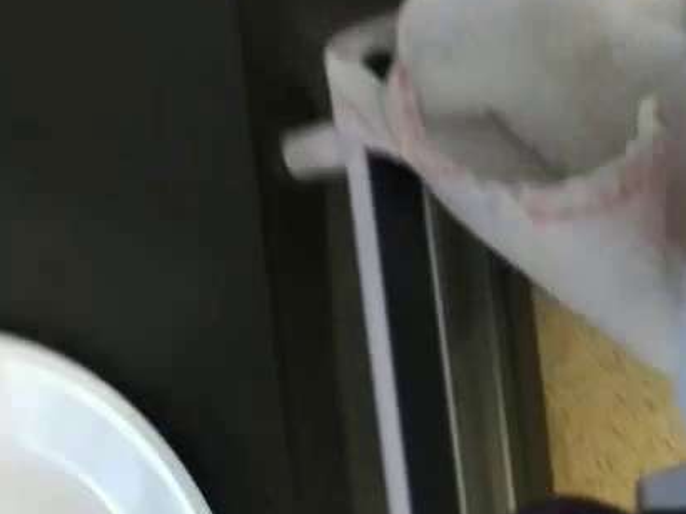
the depth at the spot at pixel (518, 423)?
1: 44.2cm
2: 23.6cm
3: 82.9cm
4: 12.6cm
-> 1
Distance of the spot at pixel (443, 367) from the lens?
1: 34.0cm
2: 23.4cm
-> 1
distance the spot at pixel (249, 463) and the spot at pixel (10, 359)
1: 14.1cm
2: 7.2cm
-> 2
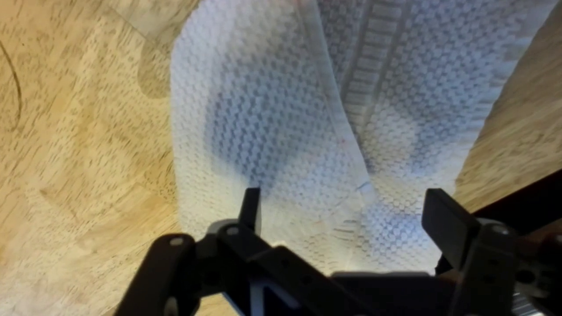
the depth at the spot at pixel (528, 257)?
1: 22.8cm
2: 11.1cm
-> 2
Distance of the spot at pixel (224, 78) from the lens?
1: 13.7cm
2: 6.7cm
-> 1
distance the spot at pixel (528, 257) and the spot at pixel (95, 107)
1: 44.4cm
2: 94.8cm
3: 20.8cm
-> 3
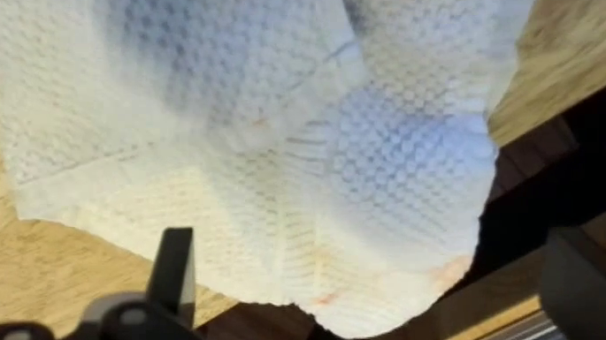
the depth at the spot at pixel (342, 183)?
1: 20.9cm
2: 4.8cm
3: 2.3cm
4: 10.0cm
-> 1
Distance of the spot at pixel (554, 251) from the lens?
1: 16.0cm
2: 7.7cm
-> 1
distance the spot at pixel (546, 158) and the spot at pixel (423, 263)
1: 15.4cm
2: 21.8cm
3: 30.9cm
-> 2
